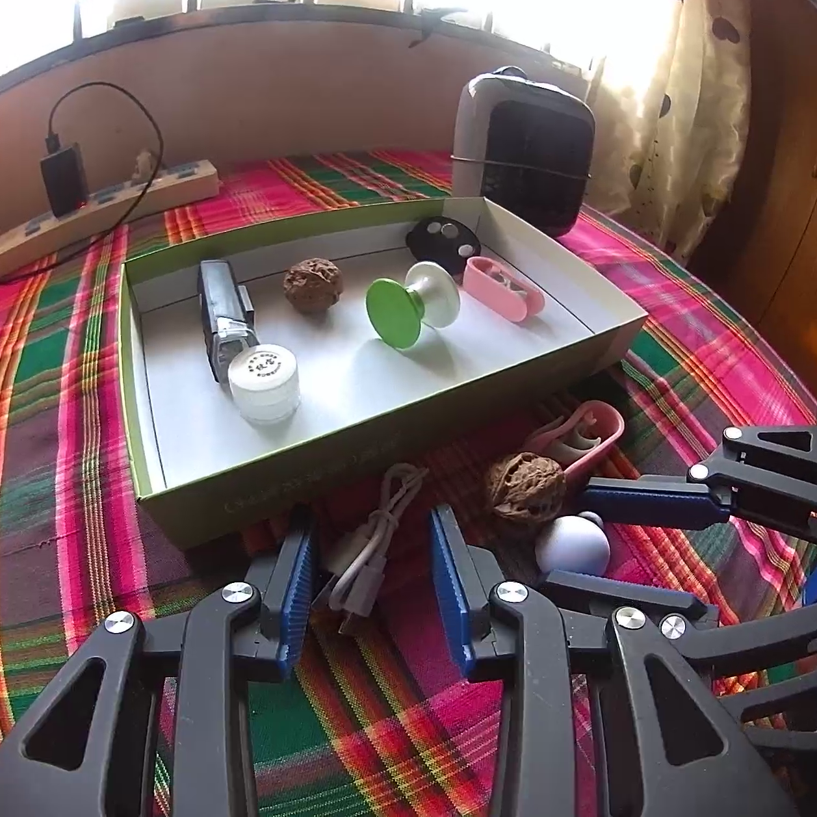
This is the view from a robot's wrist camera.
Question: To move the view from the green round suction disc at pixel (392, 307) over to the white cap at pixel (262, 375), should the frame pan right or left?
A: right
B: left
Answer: B: left

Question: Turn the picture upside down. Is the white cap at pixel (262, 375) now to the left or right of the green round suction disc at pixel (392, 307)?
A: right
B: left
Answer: A: right

